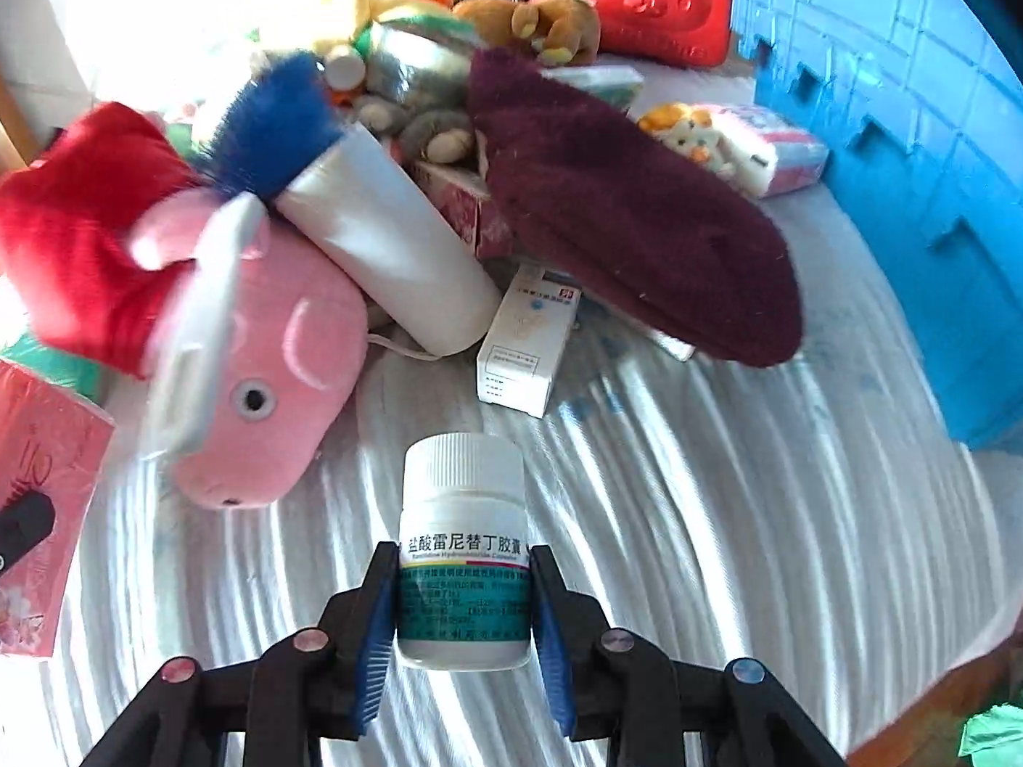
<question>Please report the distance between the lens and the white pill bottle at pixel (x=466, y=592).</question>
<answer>The camera is 9.7 centimeters from the white pill bottle at pixel (x=466, y=592).</answer>
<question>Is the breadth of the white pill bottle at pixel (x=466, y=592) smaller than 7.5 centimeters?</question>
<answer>yep</answer>
